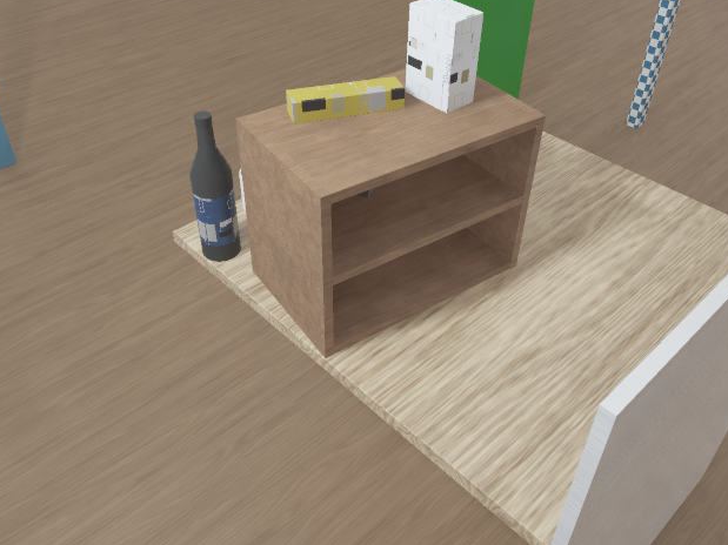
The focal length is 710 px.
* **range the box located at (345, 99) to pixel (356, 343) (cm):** 41
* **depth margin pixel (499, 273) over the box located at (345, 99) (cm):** 23
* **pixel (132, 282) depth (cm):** 251
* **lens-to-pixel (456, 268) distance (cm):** 136
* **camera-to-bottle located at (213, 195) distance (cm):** 129
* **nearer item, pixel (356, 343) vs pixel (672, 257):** pixel (356, 343)
